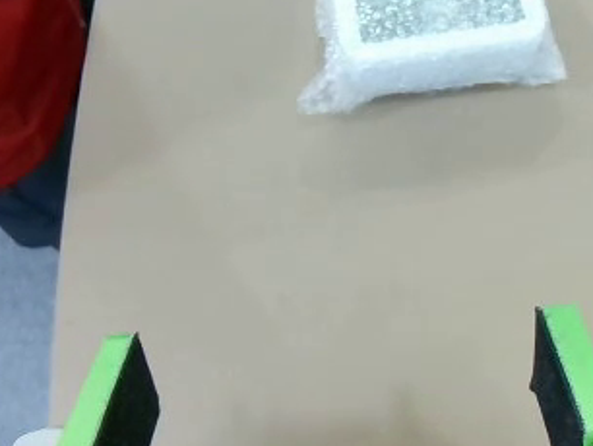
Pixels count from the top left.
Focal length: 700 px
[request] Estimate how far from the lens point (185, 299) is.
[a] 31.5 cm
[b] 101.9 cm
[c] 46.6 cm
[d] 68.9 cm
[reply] c
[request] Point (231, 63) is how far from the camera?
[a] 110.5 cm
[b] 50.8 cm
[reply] b
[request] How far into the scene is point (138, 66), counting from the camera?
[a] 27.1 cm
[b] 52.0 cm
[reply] b
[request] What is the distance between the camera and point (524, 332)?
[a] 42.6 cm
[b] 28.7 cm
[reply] a
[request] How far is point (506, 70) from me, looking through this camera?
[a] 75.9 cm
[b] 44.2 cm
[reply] b
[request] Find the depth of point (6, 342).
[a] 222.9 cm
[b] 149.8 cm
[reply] b
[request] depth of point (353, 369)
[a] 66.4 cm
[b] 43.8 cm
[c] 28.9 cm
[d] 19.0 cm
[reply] b
